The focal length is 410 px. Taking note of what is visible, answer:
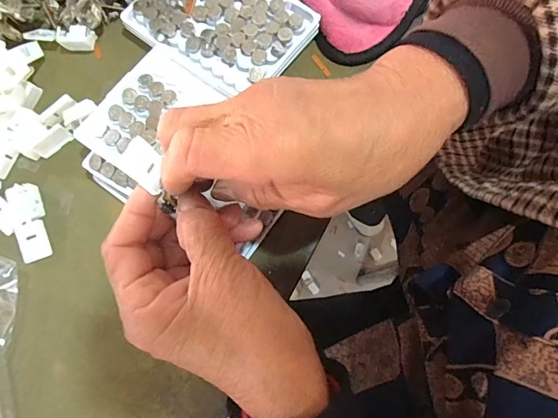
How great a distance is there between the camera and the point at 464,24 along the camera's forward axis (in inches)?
8.33

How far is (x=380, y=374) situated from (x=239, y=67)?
0.294m

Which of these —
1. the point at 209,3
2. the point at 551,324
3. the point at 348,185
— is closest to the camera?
the point at 348,185

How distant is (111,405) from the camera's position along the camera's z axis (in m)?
0.271

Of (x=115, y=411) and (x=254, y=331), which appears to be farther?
(x=115, y=411)

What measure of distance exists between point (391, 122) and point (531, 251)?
0.152 metres

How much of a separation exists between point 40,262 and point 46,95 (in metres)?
0.135

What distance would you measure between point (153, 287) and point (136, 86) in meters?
0.163

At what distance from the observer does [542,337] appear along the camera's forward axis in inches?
8.61

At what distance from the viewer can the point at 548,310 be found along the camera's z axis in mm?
223

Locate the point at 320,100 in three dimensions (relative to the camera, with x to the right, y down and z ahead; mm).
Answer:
(19, -49, 186)

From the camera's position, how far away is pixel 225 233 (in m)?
0.206

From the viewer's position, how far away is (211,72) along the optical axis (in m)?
0.306

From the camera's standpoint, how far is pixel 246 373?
19.1 centimetres

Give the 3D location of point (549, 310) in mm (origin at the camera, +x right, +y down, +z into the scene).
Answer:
(141, 53, 222)

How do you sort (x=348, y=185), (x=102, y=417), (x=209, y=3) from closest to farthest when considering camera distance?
(x=348, y=185), (x=102, y=417), (x=209, y=3)

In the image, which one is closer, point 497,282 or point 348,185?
point 348,185

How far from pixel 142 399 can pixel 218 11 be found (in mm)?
282

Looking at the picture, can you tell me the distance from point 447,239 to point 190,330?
286 millimetres

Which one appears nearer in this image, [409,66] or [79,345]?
[409,66]

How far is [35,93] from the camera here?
0.323 metres

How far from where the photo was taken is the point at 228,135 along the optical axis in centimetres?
17.7

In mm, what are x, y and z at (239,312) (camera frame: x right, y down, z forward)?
(-18, 47, 191)
